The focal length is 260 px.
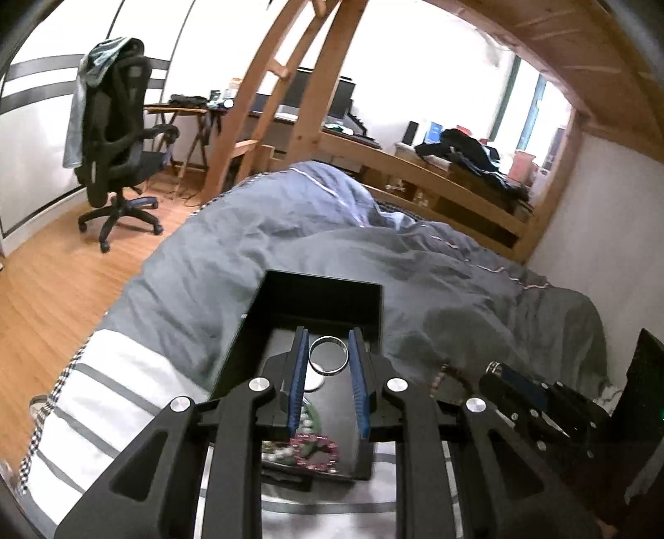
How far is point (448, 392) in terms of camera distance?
0.893ft

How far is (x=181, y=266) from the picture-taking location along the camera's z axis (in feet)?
0.844

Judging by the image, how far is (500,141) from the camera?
1494mm

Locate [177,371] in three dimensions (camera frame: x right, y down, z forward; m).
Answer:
(-0.132, 0.087, 0.179)

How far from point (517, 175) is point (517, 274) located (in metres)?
0.826

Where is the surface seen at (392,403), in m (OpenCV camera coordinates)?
(0.019, 0.042, 0.072)

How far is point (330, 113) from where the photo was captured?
5.414 ft

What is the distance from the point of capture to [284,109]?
5.501 feet

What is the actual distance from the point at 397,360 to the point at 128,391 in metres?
0.276

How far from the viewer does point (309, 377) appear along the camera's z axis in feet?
0.756

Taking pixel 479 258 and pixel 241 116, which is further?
pixel 479 258

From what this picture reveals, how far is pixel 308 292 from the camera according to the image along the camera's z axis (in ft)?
0.846

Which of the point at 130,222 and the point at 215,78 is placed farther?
the point at 215,78

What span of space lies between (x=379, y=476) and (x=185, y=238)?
0.346 meters

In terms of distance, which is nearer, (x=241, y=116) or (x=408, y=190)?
(x=241, y=116)

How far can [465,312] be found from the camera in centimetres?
33.0

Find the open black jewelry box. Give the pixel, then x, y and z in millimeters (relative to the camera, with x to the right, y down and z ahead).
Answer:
(290, 307), at (-44, 40, 272)

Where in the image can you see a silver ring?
(329,355)

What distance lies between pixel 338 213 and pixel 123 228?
140.0 centimetres
